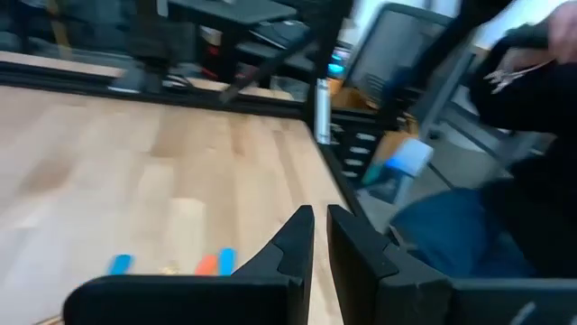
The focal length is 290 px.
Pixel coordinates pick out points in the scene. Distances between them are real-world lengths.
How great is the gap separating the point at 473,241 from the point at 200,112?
617 mm

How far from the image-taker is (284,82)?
3.234 ft

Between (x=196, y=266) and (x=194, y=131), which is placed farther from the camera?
(x=194, y=131)

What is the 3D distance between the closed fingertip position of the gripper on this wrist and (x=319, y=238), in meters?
0.33

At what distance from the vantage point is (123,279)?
0.04 metres

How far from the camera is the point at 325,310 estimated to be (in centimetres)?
33.5

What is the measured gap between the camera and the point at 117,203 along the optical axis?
39.1cm

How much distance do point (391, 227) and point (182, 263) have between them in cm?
27.1

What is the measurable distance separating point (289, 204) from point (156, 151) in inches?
9.76

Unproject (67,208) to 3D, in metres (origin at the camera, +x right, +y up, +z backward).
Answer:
(-0.283, -0.054, -0.365)

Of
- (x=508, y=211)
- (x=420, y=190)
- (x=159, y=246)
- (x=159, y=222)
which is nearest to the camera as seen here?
(x=159, y=246)

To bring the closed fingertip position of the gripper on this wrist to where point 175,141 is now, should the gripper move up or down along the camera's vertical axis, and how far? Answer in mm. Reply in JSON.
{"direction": "up", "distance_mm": 64}

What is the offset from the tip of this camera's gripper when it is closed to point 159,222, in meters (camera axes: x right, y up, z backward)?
(-0.183, -0.056, -0.272)

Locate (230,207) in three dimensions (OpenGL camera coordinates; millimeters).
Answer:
(-90, -62, -435)

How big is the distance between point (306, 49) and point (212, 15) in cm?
47.6

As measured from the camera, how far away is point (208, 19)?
37.39 inches

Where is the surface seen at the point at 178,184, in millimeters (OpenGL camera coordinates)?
(-173, -29, -447)

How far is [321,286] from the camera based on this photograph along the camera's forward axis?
0.36 metres

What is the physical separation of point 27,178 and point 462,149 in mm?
2612

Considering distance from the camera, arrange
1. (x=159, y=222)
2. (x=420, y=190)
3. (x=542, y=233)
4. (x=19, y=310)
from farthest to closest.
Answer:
(x=420, y=190) → (x=542, y=233) → (x=159, y=222) → (x=19, y=310)

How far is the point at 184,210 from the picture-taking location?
0.41m

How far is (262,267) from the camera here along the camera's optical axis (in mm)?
61

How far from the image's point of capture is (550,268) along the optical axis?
1.506ft

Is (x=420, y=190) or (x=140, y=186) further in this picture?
(x=420, y=190)

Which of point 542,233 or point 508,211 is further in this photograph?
point 508,211

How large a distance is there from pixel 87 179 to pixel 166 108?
26.0 centimetres

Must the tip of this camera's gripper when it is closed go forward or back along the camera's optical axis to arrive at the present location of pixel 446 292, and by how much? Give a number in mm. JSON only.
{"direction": "back", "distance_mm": 72}
